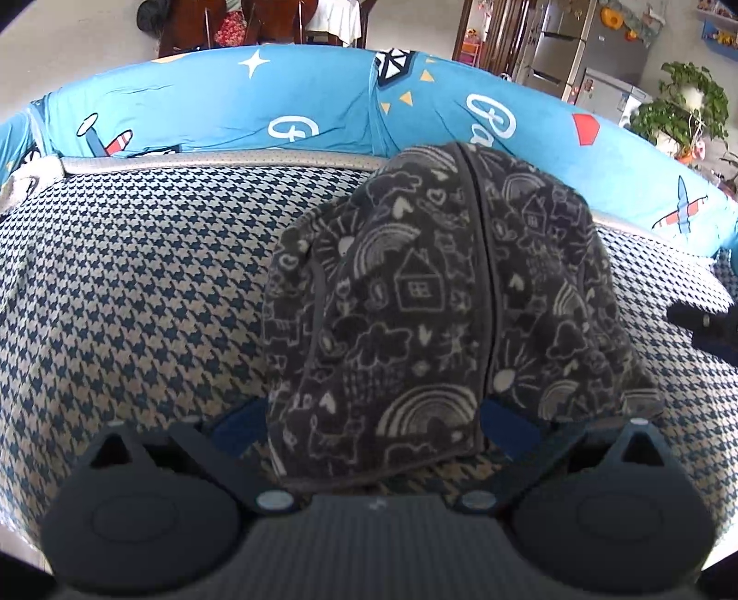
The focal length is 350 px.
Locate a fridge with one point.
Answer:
(595, 50)

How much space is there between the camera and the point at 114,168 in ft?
1.306

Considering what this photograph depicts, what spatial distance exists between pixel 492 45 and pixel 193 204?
479.4 centimetres

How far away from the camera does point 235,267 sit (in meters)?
0.308

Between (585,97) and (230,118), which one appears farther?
(585,97)

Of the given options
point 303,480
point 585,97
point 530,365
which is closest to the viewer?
point 303,480

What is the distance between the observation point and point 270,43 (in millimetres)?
1197

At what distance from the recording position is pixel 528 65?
204.7 centimetres

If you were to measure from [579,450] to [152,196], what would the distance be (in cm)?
49.7

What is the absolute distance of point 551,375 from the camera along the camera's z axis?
0.228m

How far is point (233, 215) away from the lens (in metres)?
0.355

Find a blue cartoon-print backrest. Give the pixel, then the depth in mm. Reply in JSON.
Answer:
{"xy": [207, 106], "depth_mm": 408}

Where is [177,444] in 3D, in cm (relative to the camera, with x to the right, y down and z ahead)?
(-5.1, 3.3, 7.4)

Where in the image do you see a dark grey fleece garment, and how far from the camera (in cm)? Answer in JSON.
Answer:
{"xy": [414, 299], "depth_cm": 18.3}

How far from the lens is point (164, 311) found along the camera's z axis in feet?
0.870

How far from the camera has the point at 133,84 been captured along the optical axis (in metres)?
0.364

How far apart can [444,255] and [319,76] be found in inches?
15.26

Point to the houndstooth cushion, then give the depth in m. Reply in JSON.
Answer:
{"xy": [139, 287], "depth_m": 0.275}

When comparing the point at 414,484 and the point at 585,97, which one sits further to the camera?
the point at 585,97

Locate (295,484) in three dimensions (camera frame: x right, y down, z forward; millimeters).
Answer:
(-48, 99, 183)

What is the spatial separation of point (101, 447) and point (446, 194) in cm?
22.1
